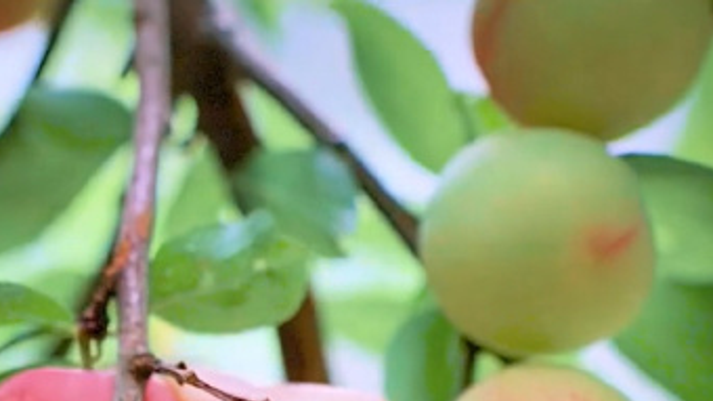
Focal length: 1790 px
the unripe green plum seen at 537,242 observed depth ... 30 centimetres
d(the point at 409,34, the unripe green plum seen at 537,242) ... 6 centimetres
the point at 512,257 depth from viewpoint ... 30 centimetres
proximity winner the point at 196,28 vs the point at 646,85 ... the point at 646,85
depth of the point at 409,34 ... 34 centimetres
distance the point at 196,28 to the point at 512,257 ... 11 centimetres
